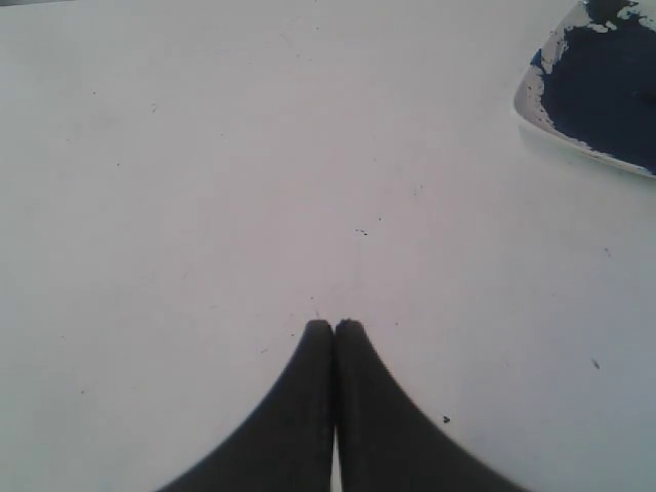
fingers to the dish located at [533, 103] forward along the gripper's axis	28.5 centimetres
the dish located at [533, 103] left-right offset from the jaws	right by 15.3 centimetres
the dish located at [533, 103] offset above or below gripper aim (wrist camera)	up by 2.3 centimetres
